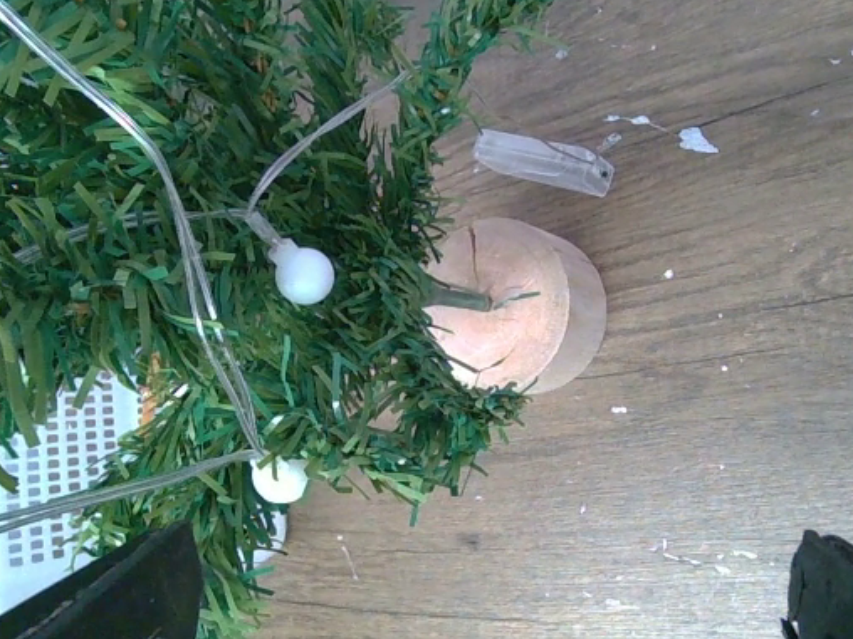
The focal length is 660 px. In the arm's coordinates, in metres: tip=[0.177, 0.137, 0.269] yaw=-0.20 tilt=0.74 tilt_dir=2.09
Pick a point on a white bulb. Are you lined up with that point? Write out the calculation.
White bulb: pixel (282, 490)
Where the gripper would land if it went straight down: (794, 455)
Error right in the image ≈ -0.086 m
Error up in the image ≈ 0.003 m
Image right, in the arm's axes = (cos(yaw), sin(yaw)) = (cos(-0.20), sin(-0.20)) = (0.980, -0.199)
Image up, in the arm's axes = (-sin(yaw), cos(yaw)) = (0.199, 0.980)
Move = error right × image right + error up × image up = -0.086 × (0.980, -0.199) + 0.003 × (0.199, 0.980) = (-0.084, 0.020) m
Goal = tip + move = (0.177, 0.137) + (-0.084, 0.020) = (0.093, 0.157) m
Distance to move = √((-0.084)² + 0.020²) = 0.086 m
Lined up (within 0.02 m)? 0.086 ≥ 0.02, so no
